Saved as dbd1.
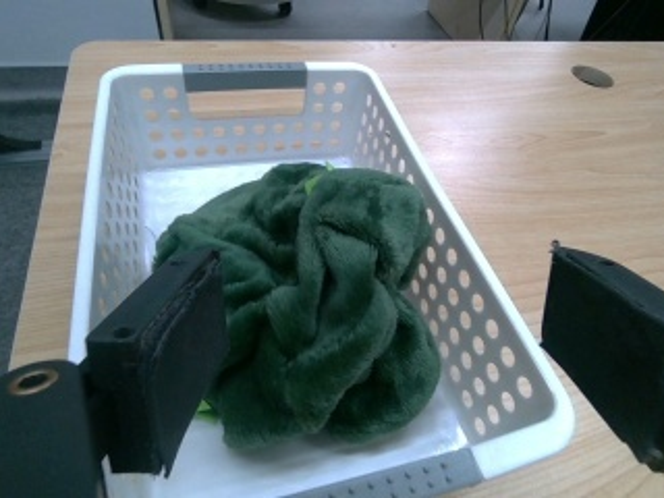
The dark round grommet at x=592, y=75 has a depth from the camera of 0.512 metres.
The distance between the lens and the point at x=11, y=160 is 1.133 metres.
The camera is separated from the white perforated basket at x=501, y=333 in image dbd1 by 0.193 metres.
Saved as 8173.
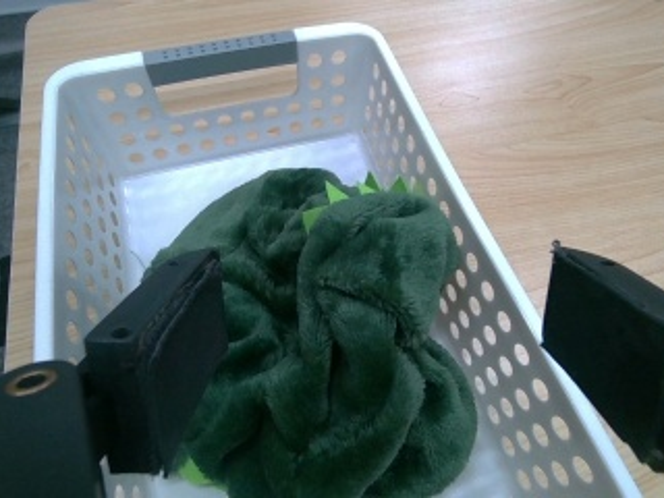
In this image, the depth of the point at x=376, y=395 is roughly 0.146 metres.
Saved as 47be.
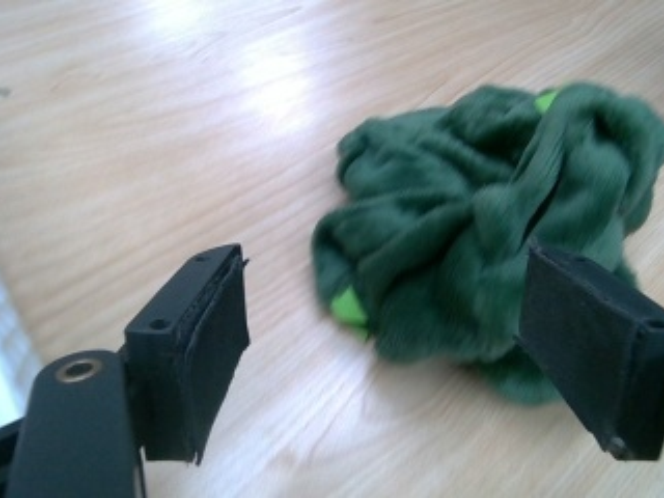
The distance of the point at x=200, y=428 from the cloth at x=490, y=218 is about 0.118 metres.
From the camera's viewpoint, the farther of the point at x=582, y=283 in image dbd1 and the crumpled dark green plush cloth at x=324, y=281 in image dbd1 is the crumpled dark green plush cloth at x=324, y=281 in image dbd1.
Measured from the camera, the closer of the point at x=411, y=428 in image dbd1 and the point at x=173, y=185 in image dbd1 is the point at x=411, y=428 in image dbd1.
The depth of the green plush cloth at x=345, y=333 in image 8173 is 0.148 metres.
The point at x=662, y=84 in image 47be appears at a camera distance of 0.333 metres.
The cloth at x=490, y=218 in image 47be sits 0.155 metres from the camera.
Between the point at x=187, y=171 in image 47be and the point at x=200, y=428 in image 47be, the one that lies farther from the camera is the point at x=187, y=171 in image 47be.
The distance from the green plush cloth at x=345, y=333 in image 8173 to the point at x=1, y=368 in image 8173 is 0.907 metres.
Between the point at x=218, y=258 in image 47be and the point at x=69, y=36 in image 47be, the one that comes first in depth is the point at x=218, y=258 in image 47be.
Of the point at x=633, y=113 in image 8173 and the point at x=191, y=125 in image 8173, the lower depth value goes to the point at x=191, y=125 in image 8173.
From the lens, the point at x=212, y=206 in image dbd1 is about 0.281 metres away.
